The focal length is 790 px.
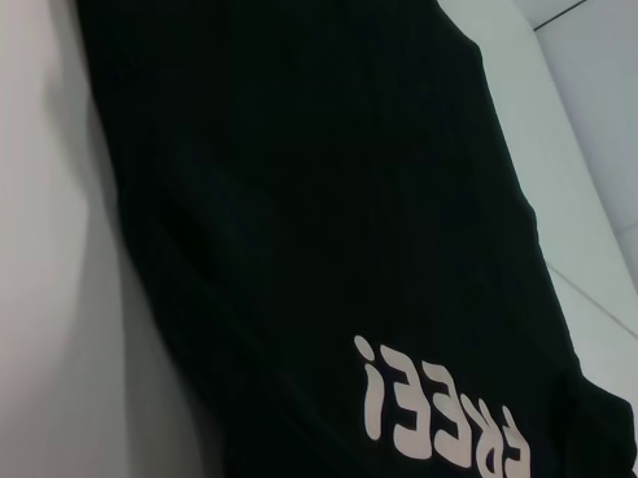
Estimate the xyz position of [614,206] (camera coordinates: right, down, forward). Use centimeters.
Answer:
(40.8, -4.5, 108.3)

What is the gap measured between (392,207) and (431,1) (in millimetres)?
345

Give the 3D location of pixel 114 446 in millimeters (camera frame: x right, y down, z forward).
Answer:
(-59, 60, 232)

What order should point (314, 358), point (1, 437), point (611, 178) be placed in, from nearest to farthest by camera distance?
point (1, 437), point (314, 358), point (611, 178)

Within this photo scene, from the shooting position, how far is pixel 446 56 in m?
0.709

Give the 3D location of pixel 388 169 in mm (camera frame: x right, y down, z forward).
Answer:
(43, -44, 488)

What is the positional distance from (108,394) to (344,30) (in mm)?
348

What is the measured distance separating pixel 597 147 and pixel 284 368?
3.098 feet

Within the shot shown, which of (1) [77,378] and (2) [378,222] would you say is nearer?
(1) [77,378]

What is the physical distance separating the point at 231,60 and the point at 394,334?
0.157 m

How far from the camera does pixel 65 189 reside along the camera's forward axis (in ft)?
0.850

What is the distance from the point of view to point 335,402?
12.77 inches

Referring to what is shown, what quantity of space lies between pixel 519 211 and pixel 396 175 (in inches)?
9.18

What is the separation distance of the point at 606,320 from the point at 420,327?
456 millimetres

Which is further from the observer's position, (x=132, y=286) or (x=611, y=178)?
(x=611, y=178)

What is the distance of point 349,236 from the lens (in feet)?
1.322

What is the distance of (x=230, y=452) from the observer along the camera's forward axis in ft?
0.864

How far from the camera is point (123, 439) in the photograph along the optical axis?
0.235 metres

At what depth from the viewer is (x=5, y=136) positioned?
248 millimetres

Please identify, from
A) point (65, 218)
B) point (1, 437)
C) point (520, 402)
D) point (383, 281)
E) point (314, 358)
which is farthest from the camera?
point (520, 402)

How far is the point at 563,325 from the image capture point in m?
0.649

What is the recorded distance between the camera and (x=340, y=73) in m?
0.487

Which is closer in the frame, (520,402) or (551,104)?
(520,402)
